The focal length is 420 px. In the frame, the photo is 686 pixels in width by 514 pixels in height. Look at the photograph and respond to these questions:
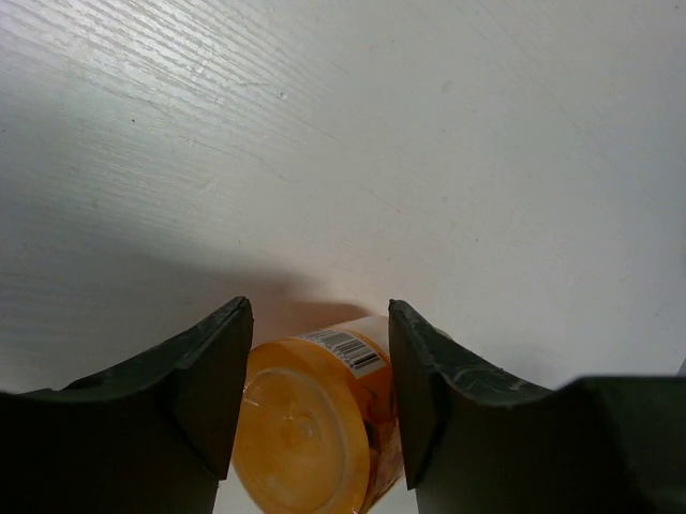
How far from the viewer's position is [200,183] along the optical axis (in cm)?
15.0

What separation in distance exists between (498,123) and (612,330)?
0.945 feet

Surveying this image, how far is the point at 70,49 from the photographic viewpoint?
11.8cm

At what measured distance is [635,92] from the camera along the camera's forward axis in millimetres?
280

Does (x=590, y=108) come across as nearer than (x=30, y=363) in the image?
No

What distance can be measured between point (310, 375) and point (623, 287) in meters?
0.370

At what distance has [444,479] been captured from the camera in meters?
0.075

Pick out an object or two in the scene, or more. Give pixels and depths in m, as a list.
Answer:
- bottle (311, 427): 0.126 m

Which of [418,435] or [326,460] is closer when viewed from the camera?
[418,435]

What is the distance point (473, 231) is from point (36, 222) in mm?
203

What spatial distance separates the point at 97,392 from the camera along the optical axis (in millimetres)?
67

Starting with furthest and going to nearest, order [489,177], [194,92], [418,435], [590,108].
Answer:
1. [590,108]
2. [489,177]
3. [194,92]
4. [418,435]

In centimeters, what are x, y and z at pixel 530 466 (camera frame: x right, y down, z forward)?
(2.2, 2.3, 4.6)

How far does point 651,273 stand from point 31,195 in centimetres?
48.6

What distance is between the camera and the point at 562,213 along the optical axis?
0.282 metres

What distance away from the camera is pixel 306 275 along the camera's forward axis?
0.187m

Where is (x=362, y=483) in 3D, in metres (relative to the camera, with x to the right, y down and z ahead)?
(0.008, 0.063, 0.118)

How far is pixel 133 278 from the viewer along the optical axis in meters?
0.148
